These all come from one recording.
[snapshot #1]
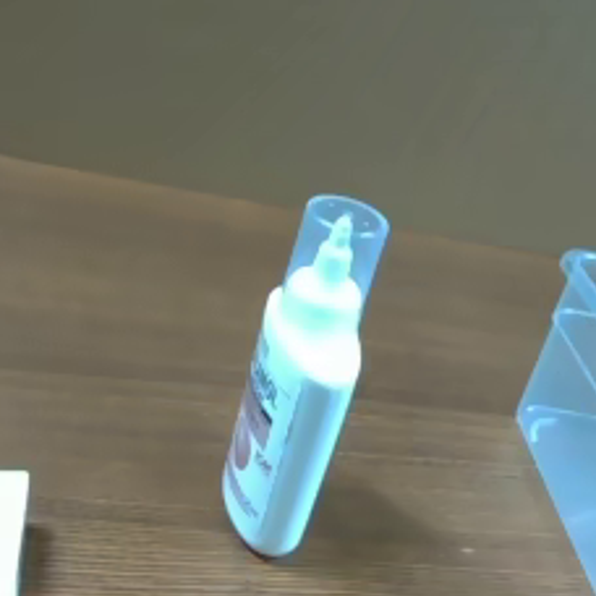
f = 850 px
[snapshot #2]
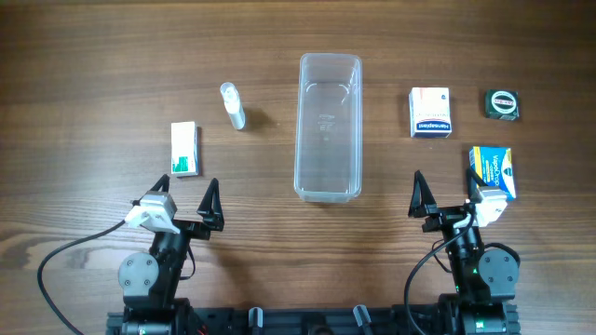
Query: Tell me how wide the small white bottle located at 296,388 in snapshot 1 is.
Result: 3.8 centimetres
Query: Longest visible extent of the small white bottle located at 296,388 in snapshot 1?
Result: 14.1 centimetres
